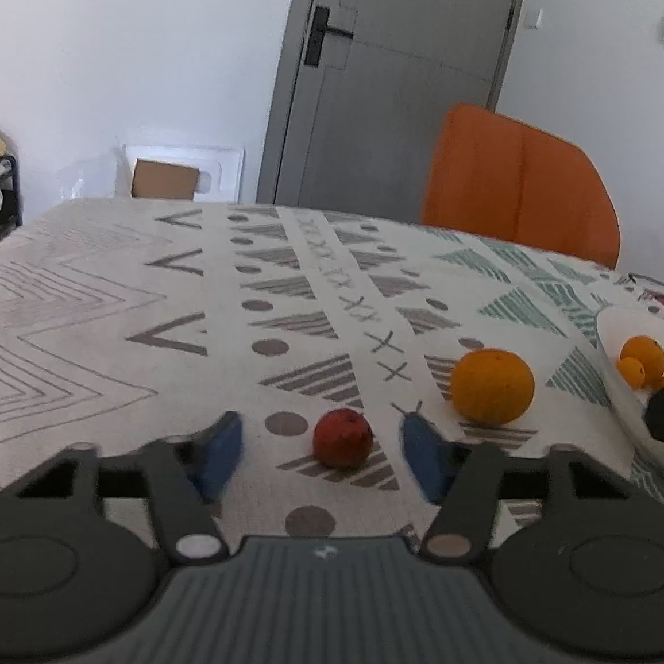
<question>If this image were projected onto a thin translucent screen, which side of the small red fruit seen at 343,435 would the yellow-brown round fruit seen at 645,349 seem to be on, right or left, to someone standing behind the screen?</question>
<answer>left</answer>
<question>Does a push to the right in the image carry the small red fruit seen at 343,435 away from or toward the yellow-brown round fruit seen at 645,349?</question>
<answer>toward</answer>
